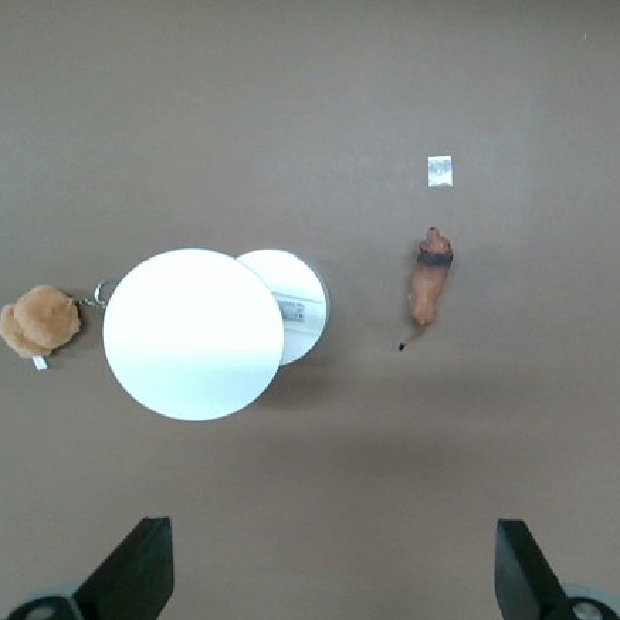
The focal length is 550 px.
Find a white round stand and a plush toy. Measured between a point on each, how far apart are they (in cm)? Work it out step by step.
White round stand: pixel (298, 288), depth ~ 54.8 cm
Plush toy: pixel (40, 324), depth ~ 54.4 cm
Gap across the image ~ 26.0 cm
Depth gap = 54.8 - 54.4 = 0.4 cm
Distance = sqrt(gap across the image**2 + depth gap**2) = sqrt(26.0**2 + 0.4**2) = 26.0 cm
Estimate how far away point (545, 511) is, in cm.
60.6
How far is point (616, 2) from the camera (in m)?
0.54
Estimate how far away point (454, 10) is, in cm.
54.2
